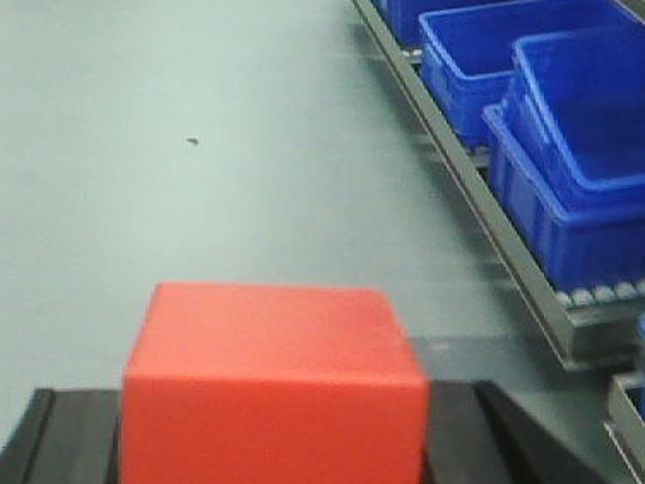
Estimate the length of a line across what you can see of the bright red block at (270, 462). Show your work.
True size ≈ 3.6 cm
Endpoints: (122, 459), (420, 467)
Apparent size = √((420 − 122)² + (467 − 459)²) = 298 px
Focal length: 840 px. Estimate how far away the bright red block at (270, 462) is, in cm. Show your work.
Depth = focal length × true size / apparent size = 840 × 3.6 / 298 = 10.1 cm
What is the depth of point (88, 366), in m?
1.420
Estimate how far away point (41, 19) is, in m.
2.562
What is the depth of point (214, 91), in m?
2.251
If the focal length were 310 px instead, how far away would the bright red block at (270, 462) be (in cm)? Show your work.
Depth = focal length × true size / apparent size = 310 × 3.6 / 298 = 3.7 cm
